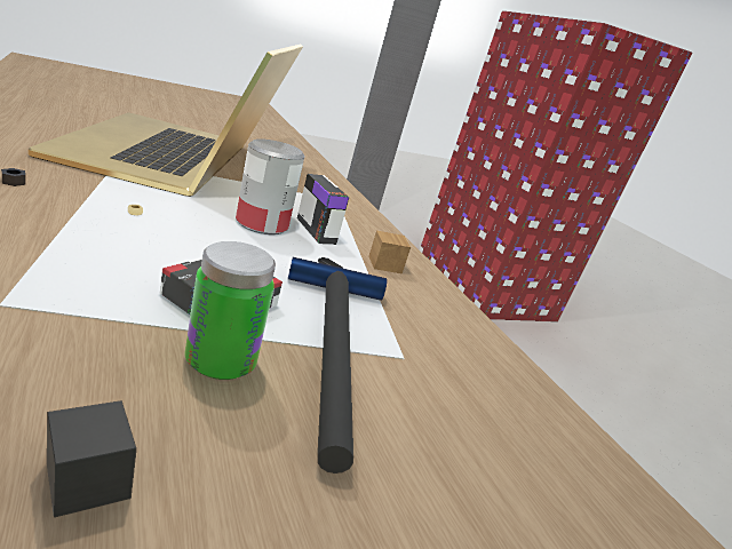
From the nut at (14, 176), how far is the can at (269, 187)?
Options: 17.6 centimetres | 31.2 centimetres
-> 31.2 centimetres
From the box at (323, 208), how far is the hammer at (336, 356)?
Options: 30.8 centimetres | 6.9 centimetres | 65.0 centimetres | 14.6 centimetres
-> 30.8 centimetres
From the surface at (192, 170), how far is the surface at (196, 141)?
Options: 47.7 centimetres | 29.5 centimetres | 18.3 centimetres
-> 18.3 centimetres
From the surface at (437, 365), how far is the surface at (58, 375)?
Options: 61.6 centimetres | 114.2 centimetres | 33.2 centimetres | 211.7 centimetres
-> 33.2 centimetres
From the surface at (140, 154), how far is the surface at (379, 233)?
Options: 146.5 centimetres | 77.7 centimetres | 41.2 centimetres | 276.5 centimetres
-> 41.2 centimetres
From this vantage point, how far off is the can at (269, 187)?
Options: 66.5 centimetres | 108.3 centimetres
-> 66.5 centimetres
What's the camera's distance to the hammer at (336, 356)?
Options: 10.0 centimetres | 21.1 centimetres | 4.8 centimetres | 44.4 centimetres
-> 44.4 centimetres
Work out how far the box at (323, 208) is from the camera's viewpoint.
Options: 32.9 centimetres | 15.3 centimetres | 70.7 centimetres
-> 70.7 centimetres
